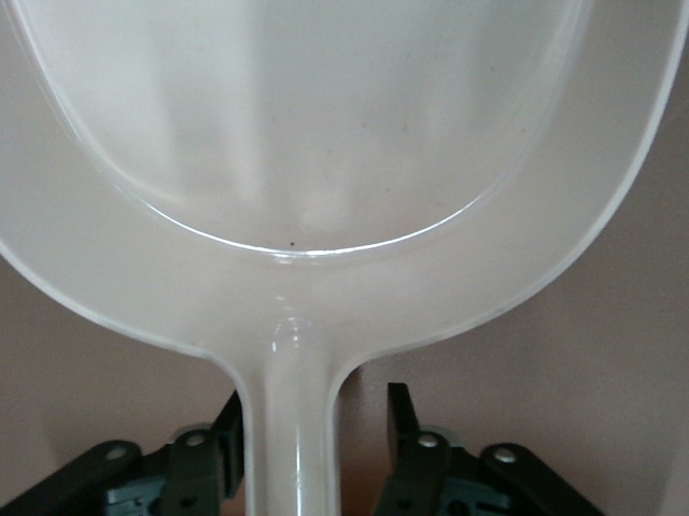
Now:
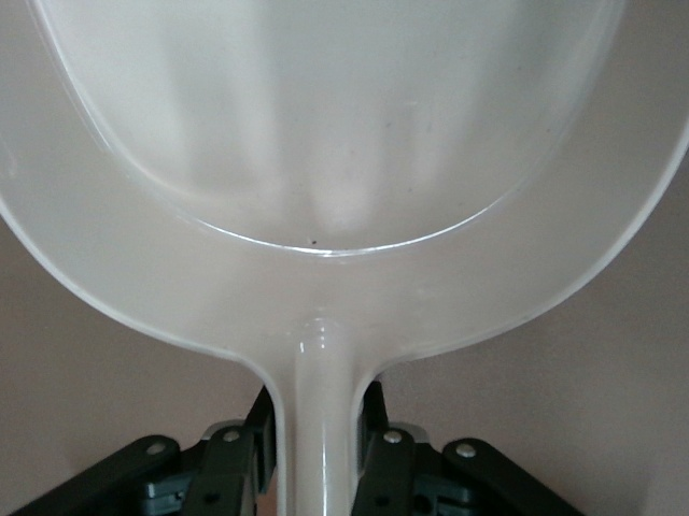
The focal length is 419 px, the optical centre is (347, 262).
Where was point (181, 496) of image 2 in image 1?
on the gripper
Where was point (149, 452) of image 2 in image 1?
on the gripper
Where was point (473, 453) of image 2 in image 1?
on the gripper
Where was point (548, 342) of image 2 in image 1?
[562, 292]
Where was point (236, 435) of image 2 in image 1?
on the gripper
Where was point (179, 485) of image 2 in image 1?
on the gripper
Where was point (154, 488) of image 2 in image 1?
on the gripper
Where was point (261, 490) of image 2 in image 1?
on the gripper
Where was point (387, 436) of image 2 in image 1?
on the gripper
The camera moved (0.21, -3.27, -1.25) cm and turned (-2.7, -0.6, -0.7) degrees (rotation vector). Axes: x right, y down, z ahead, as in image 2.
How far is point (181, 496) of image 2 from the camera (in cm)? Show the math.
Match in image 1: it moves with the camera, so can't triangulate
Estimated depth ≈ 10.6 cm
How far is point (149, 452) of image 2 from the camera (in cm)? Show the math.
Match in image 1: it moves with the camera, so can't triangulate
Estimated depth ≈ 10.8 cm
